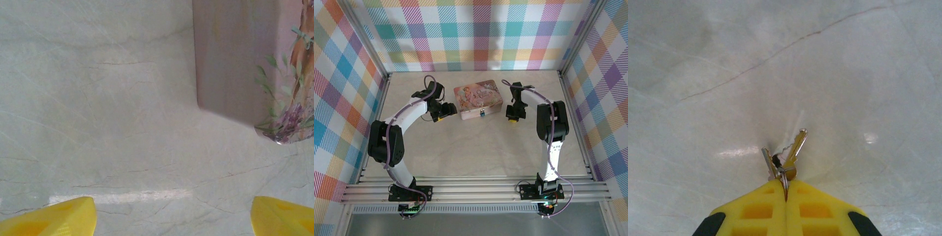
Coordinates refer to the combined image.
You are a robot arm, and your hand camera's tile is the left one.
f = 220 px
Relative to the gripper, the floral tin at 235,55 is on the right.
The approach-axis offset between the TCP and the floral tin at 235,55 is 0.069 meters.
